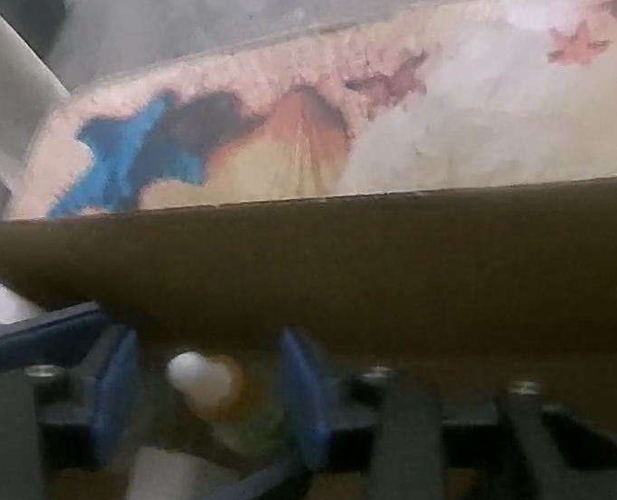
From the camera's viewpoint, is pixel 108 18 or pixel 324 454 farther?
pixel 108 18

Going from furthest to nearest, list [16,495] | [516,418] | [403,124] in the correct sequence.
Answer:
[403,124] > [516,418] > [16,495]

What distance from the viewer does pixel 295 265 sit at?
0.219 metres

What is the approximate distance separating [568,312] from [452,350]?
5.9 cm

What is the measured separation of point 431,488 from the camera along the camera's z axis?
7.2 centimetres

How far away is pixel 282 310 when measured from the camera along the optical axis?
0.255m

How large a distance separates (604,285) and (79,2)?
1.601m

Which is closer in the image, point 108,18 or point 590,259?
point 590,259

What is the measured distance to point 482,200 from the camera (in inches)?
6.62

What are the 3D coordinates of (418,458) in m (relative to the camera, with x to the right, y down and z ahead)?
(0.014, 0.025, 0.079)

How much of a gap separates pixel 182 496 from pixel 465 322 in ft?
0.402

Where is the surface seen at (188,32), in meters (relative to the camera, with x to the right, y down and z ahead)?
(-0.233, -0.431, 1.278)

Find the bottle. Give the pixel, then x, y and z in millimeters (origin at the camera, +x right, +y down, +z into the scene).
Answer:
[210, 384], at (-29, 41, 203)

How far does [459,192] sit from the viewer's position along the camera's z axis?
0.556ft

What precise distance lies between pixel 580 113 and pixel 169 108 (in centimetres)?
25.1

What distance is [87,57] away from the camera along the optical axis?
1.383 meters

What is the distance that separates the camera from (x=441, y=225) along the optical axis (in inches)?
7.16

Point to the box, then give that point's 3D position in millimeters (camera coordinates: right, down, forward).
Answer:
(467, 280), at (50, 10, 209)

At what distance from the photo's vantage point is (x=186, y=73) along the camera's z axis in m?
0.431
